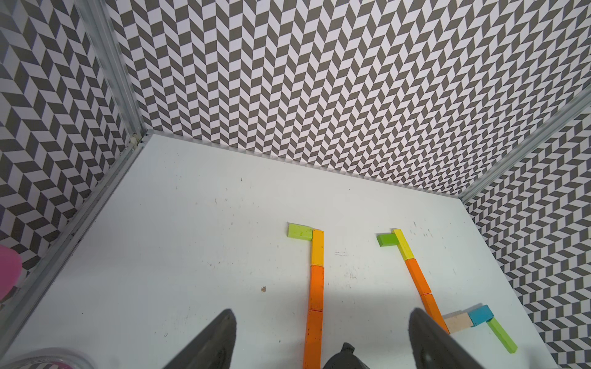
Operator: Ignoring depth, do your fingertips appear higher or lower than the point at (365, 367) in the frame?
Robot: higher
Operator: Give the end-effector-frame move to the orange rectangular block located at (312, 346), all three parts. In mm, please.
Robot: 2 to the right, 311 down and 157 forward
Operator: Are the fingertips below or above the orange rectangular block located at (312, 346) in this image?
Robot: above
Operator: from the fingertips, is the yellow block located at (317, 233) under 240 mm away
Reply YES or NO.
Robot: NO
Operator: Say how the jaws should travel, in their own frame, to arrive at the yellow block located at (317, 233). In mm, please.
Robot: 16 to the right, 227 down and 361 forward
